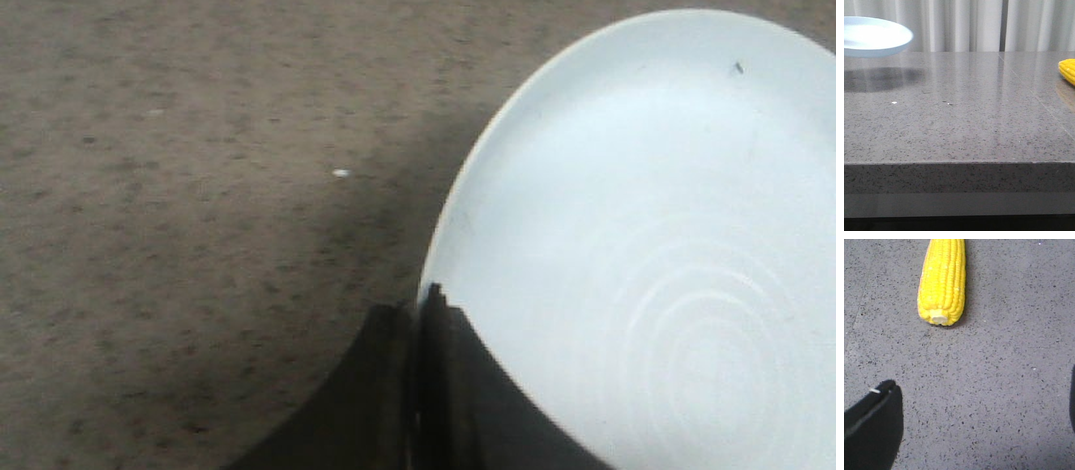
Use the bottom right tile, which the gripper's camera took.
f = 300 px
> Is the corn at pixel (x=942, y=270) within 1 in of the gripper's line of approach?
no
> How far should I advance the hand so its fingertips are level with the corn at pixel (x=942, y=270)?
22.9 cm
